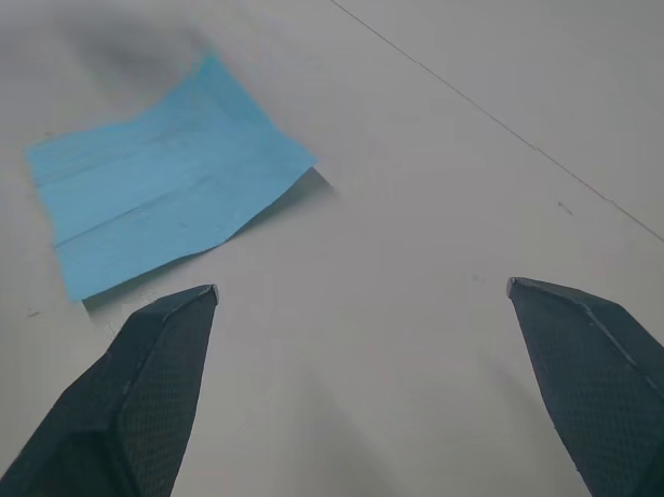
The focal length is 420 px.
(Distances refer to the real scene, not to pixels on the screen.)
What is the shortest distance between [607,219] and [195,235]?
209 millimetres

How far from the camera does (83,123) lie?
271 millimetres

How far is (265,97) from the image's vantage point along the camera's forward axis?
0.279 m

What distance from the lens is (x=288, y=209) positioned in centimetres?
22.2

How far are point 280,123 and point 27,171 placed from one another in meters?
0.154

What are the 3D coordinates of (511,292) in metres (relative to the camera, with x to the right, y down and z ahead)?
(0.044, 0.011, 0.104)

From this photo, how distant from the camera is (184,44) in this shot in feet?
1.032

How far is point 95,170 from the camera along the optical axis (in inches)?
9.34

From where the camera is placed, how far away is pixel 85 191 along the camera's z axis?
0.749ft

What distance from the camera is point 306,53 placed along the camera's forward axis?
0.306 meters

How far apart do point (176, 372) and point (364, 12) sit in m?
0.341

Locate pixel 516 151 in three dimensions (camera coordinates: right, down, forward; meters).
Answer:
(0.107, -0.056, 0.244)

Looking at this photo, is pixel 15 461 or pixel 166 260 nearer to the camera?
pixel 15 461

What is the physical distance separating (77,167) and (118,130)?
3.6 cm

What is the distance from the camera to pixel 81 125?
269 mm

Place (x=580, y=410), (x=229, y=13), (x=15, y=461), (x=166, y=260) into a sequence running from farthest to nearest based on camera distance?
1. (x=229, y=13)
2. (x=166, y=260)
3. (x=580, y=410)
4. (x=15, y=461)

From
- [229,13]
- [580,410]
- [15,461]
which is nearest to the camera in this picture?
[15,461]

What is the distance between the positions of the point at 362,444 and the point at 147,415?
95 millimetres

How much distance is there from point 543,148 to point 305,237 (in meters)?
0.152

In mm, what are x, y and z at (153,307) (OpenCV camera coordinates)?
(-34, 11, 80)

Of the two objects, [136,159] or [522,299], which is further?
[136,159]

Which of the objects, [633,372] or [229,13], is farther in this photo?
[229,13]

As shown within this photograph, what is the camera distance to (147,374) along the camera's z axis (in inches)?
2.53
